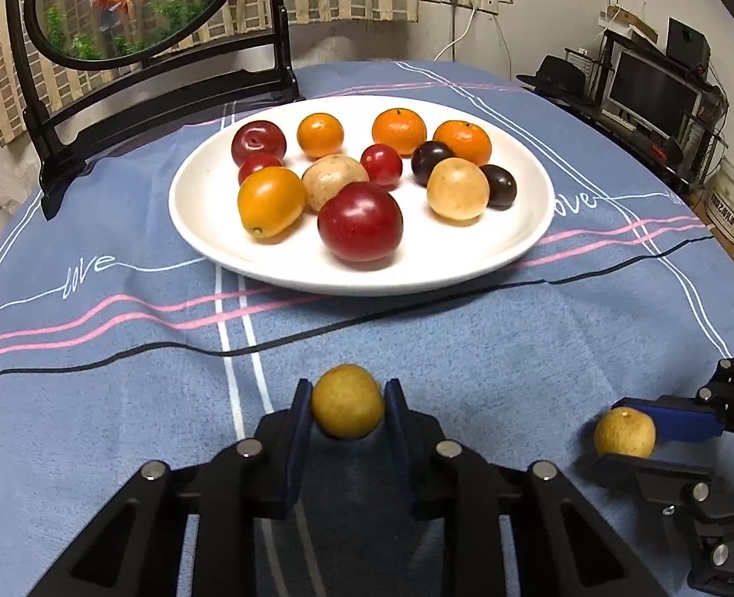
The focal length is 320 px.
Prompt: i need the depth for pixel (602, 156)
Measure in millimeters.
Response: 286 millimeters

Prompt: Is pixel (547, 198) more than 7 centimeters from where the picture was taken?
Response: yes

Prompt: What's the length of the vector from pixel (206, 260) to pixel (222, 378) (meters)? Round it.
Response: 0.09 meters

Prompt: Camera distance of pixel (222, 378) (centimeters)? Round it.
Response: 12 centimeters

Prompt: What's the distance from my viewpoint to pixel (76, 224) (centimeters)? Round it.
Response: 21 centimeters

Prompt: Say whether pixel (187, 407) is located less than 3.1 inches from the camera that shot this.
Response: no

